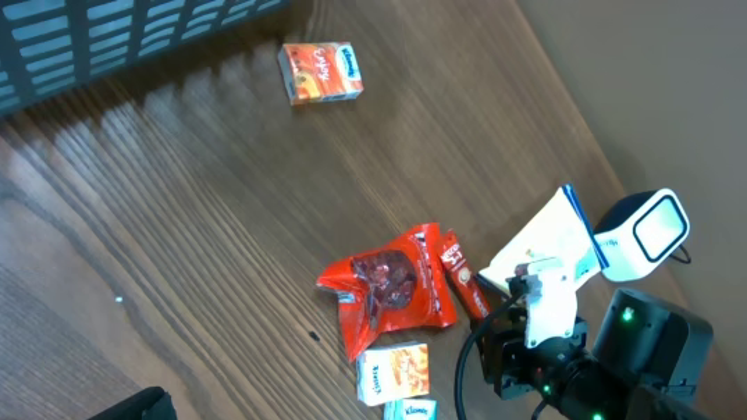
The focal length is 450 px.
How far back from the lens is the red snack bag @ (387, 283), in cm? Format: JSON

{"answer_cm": 43}

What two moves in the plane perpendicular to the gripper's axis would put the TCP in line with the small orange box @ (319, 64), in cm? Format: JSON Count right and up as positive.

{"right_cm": -8, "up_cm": 4}

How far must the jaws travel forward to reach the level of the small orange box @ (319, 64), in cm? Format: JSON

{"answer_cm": 40}

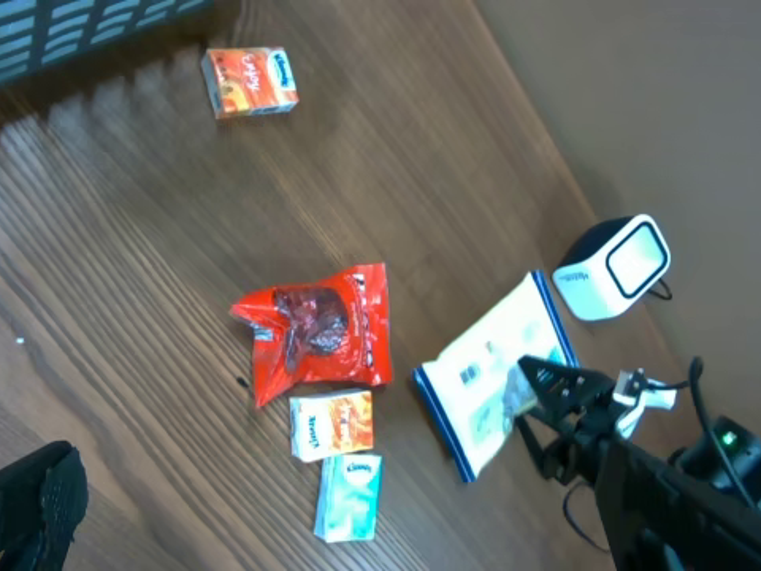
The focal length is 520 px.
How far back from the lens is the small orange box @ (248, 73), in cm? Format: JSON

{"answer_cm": 44}

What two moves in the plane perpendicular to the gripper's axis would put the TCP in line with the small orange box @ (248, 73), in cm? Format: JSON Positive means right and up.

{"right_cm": -8, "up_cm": 4}

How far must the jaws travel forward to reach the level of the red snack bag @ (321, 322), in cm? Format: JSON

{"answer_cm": 30}

